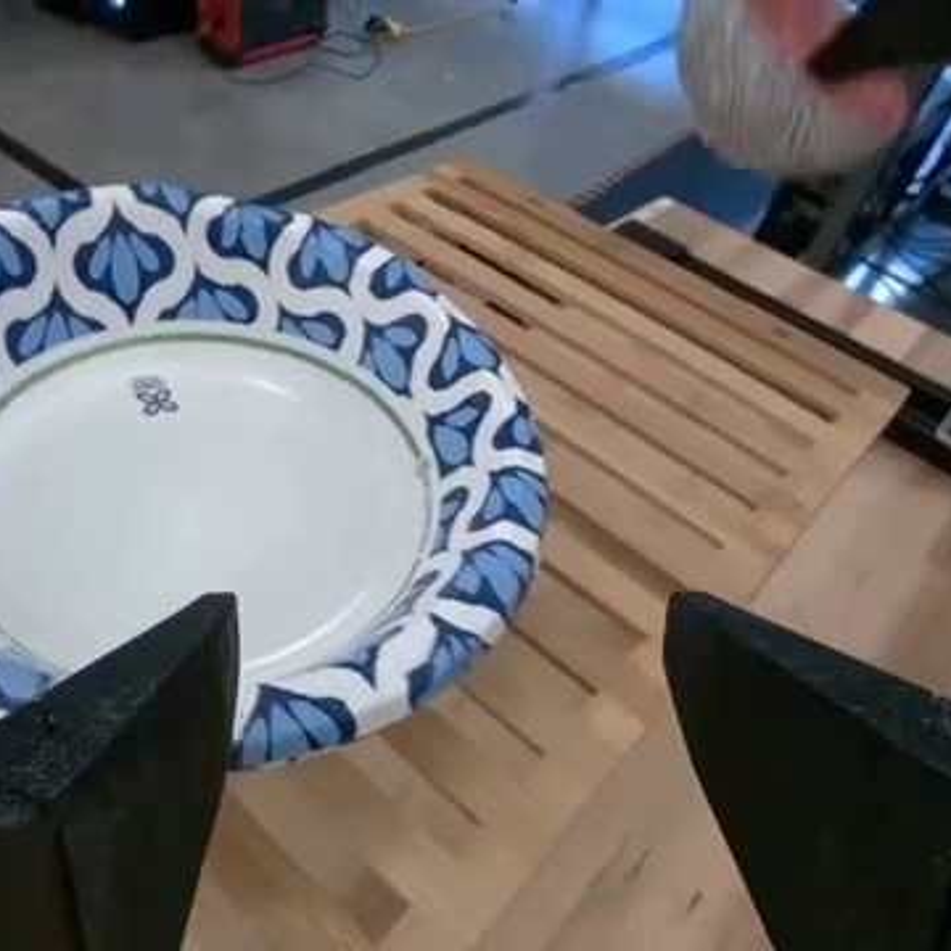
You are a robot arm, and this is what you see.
Which way must you shift to be aligned with the wide blue-and-white patterned bowl at (48, 278): left or right? Answer: The answer is left.
On the wrist camera, does the arm need to shift up or down to be pointed dead at the wide blue-and-white patterned bowl at (48, 278)? Answer: It has to go up to point at the wide blue-and-white patterned bowl at (48, 278).
how far ahead of the gripper tips is the wide blue-and-white patterned bowl at (48, 278) along its axis
Use cm. Answer: Still 15.8 centimetres.
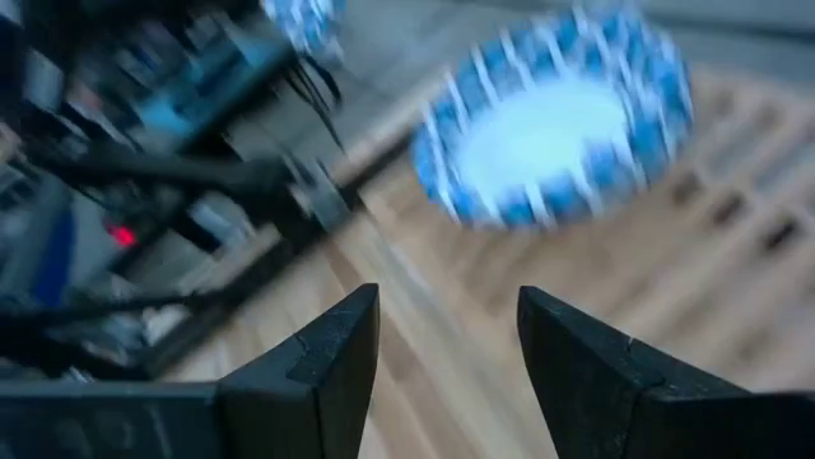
Which way must you shift to be aligned with the patterned bowl at (555, 128): left or right? Answer: The answer is right.
On the wrist camera, does the arm need to shift up or down to be pointed dead at the patterned bowl at (555, 128)? Answer: It has to go up to point at the patterned bowl at (555, 128).
how far ahead of the gripper tips is the patterned bowl at (555, 128) along its axis
Use cm. Answer: Still 20.0 centimetres.
